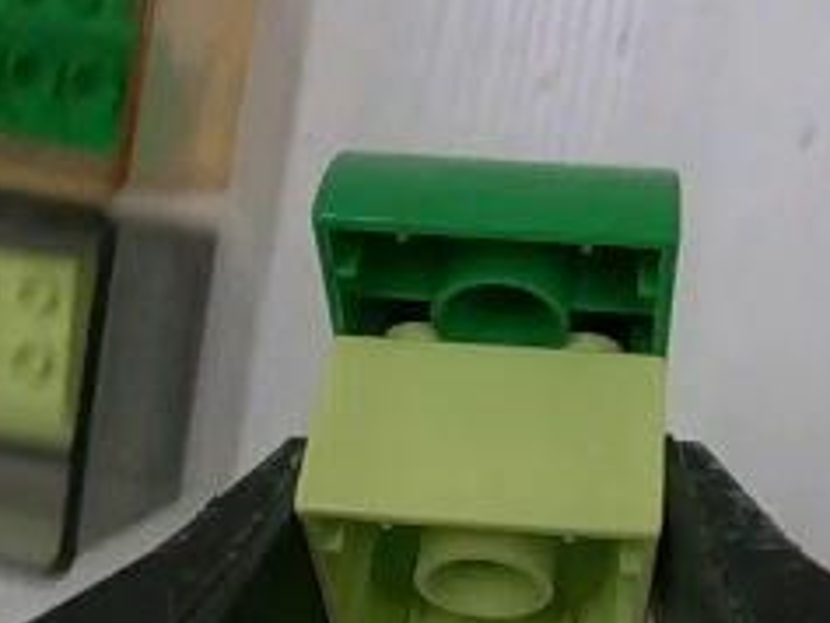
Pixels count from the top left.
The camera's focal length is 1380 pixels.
Operator: To get the pale yellow-green plastic brick located at (15, 302) out of the picture by the longest sideways route, do I slide it right or left?
Robot: Right.
Operator: Looking from the camera, where would a wedge on the pale yellow-green plastic brick located at (15, 302) stop it from drifting sideways into the dark green lego located at (481, 250), left or right?
Robot: Right.
